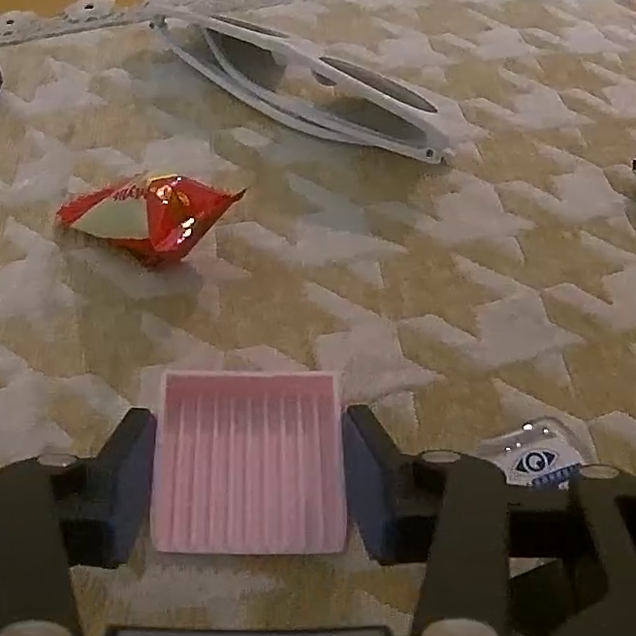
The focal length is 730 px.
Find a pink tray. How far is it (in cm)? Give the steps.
Position in the image: (246, 461)
Opposite edges: (249, 372), (249, 554)
Apparent size = 554 − 372 = 182 px
Real size ≈ 4.0 cm
Distance from the camera = focal length × real size / apparent size = 730 × 4.0 / 182 = 16.0 cm
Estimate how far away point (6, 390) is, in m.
0.175
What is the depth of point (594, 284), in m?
0.198
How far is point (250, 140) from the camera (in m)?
0.236
